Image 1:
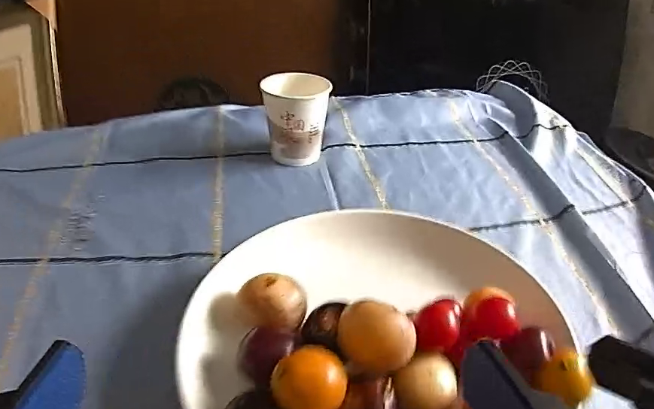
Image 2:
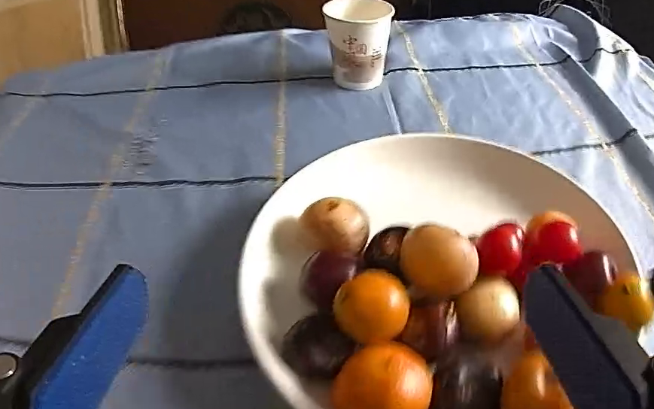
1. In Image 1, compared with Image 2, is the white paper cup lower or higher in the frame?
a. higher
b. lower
b
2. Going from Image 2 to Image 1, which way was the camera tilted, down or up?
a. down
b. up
b
